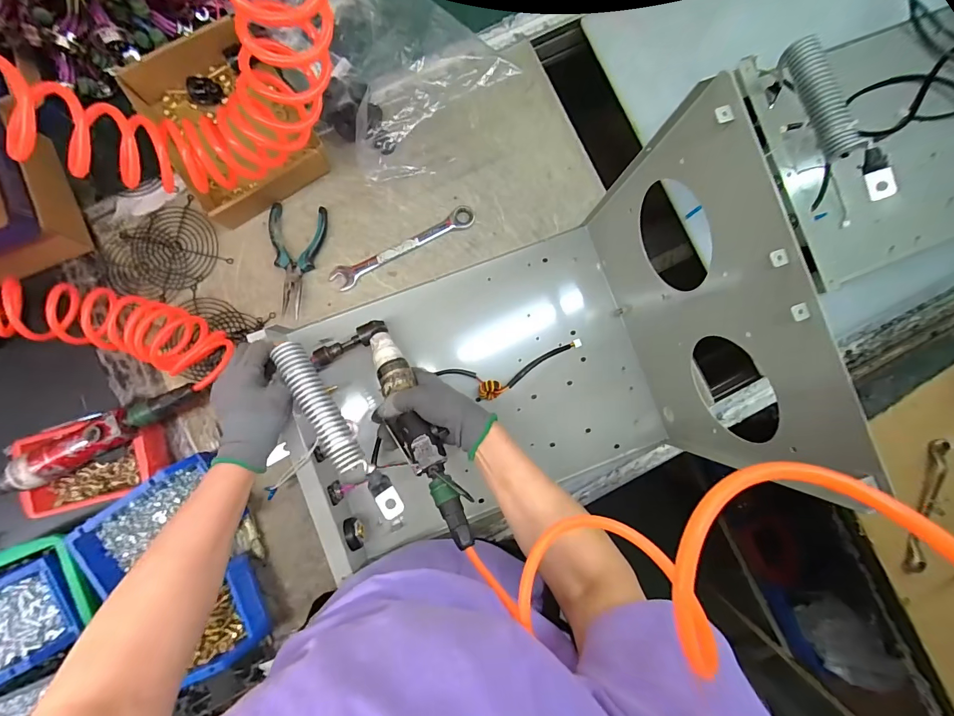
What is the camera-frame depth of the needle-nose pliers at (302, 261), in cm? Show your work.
Opposite edges: (274, 202), (296, 318)
True span across the line of sight ≈ 16.4 cm
Apparent span = √((296 - 274)² + (318 - 202)²) = 118 px
Focal length ≈ 400 px
Distance = focal length · true span / apparent span = 400 · 16.4 / 118 = 55.6 cm
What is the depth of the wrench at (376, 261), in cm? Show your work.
Opposite edges: (332, 281), (473, 211)
True span across the line of sight ≈ 22.6 cm
Apparent span = √((473 - 332)² + (281 - 211)²) = 157 px
Distance = focal length · true span / apparent span = 400 · 22.6 / 157 = 57.6 cm
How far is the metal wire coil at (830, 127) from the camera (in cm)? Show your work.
Opposite edges: (810, 35), (870, 199)
True span across the line of sight ≈ 19.5 cm
Apparent span = √((870 - 810)² + (199 - 35)²) = 175 px
Distance = focal length · true span / apparent span = 400 · 19.5 / 175 = 44.6 cm
